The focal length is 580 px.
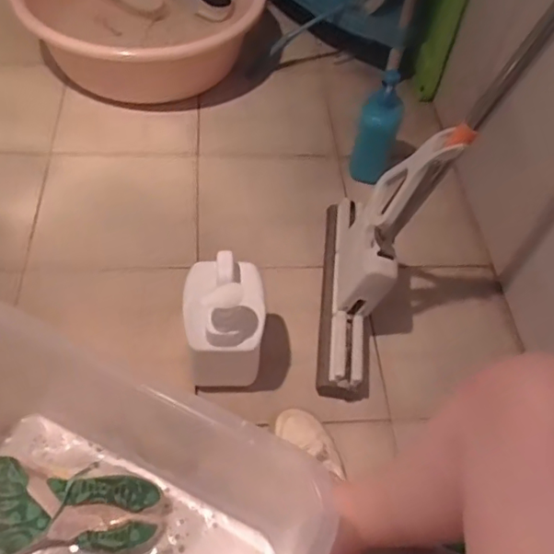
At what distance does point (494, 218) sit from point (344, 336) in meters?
0.591

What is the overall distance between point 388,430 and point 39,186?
2.610ft

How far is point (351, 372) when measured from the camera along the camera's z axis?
2.889 ft

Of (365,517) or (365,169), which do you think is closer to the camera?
(365,517)

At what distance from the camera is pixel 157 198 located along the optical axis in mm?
1140

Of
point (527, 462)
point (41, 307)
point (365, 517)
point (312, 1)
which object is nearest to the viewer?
point (527, 462)

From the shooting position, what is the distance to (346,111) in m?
1.326

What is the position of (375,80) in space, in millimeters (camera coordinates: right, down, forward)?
(231, -459, 1357)

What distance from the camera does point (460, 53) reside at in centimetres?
121.6

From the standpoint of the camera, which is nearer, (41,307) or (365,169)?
(41,307)

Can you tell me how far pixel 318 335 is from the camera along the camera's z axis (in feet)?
3.113

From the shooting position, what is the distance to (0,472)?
69.0cm

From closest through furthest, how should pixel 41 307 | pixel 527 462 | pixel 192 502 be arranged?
pixel 527 462, pixel 192 502, pixel 41 307

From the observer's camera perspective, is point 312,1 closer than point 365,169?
No

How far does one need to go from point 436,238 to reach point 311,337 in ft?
1.002

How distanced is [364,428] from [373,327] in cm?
20.0

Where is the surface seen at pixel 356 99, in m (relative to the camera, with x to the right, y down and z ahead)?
(0.183, -0.407, 1.337)

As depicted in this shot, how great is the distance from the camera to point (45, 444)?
762 millimetres

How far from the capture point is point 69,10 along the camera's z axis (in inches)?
51.83

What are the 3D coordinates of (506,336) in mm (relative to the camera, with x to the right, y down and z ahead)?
(383, 99, 970)

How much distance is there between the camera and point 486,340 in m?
0.970

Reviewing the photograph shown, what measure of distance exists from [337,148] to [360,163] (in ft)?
0.477

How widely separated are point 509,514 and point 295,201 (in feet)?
2.642
